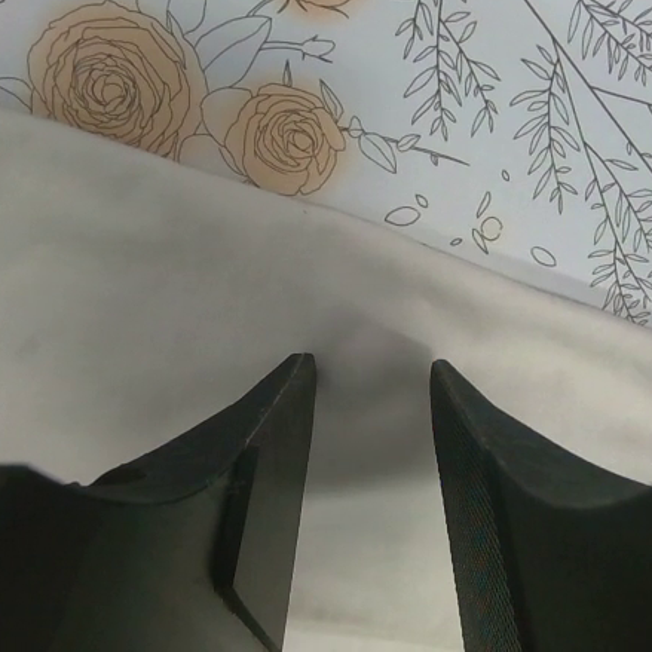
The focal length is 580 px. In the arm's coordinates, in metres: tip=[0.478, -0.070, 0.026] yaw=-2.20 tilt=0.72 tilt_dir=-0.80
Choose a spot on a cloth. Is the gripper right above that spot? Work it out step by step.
Cloth: pixel (106, 291)
Going straight down, the gripper lands at: (366, 368)
Gap right in the picture ~ -0.065 m
Gap up in the picture ~ 0.021 m
Picture right, in the arm's axes = (cos(yaw), sin(yaw)) = (cos(-2.20), sin(-2.20)) = (-0.589, -0.808)
Picture up, in the arm's axes = (-sin(yaw), cos(yaw)) = (0.808, -0.589)
Move = gap right * picture right + gap up * picture up = -0.065 * (-0.589, -0.808) + 0.021 * (0.808, -0.589) = (0.055, 0.040) m
Target = tip + move = (0.478, -0.070) + (0.055, 0.040) = (0.533, -0.030) m
Length of the move = sqrt(0.055**2 + 0.040**2) = 0.068 m
Lined up (within 0.02 m)? 0.068 >= 0.02, so no
